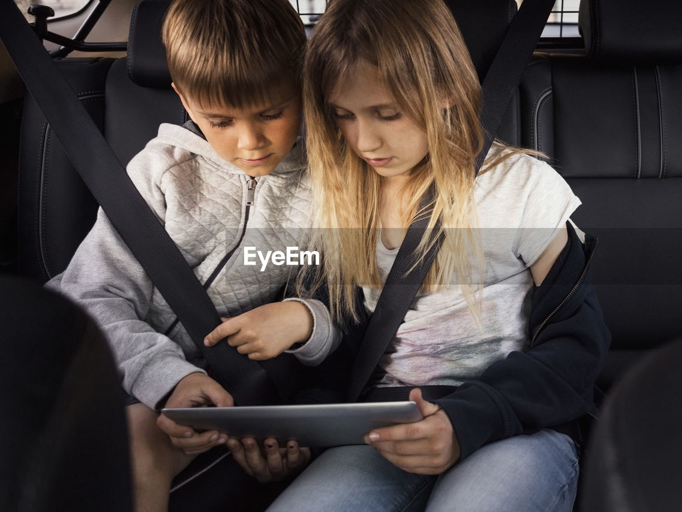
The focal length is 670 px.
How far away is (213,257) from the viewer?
1011 mm

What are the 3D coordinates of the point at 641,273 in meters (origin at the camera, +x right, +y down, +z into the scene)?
(0.56, 0.03, 1.27)

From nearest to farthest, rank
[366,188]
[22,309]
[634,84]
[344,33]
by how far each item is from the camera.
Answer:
[22,309]
[344,33]
[366,188]
[634,84]

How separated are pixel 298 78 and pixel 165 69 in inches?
17.1

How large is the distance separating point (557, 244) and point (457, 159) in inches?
7.0

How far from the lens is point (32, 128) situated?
130cm

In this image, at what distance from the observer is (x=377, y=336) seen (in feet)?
3.09

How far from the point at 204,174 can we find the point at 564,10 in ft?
3.51

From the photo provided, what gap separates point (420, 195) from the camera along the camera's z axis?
0.93m

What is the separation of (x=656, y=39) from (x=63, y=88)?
3.27 ft

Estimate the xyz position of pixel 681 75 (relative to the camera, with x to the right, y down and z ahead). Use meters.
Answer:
(0.64, -0.34, 1.27)

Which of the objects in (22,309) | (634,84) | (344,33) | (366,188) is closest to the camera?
(22,309)

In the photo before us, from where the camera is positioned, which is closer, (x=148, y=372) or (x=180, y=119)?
(x=148, y=372)

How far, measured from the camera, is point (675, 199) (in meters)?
1.26

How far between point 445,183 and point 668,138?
609mm

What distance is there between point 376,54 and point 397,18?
0.05 m

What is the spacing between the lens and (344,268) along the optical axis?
38.5 inches

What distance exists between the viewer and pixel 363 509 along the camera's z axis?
0.78 metres

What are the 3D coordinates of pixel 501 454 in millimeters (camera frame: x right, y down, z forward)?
(185, 229, 778)

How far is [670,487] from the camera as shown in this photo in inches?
14.2

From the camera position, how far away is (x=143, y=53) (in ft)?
3.98

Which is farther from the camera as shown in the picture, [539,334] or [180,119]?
[180,119]

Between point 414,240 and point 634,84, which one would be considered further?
point 634,84
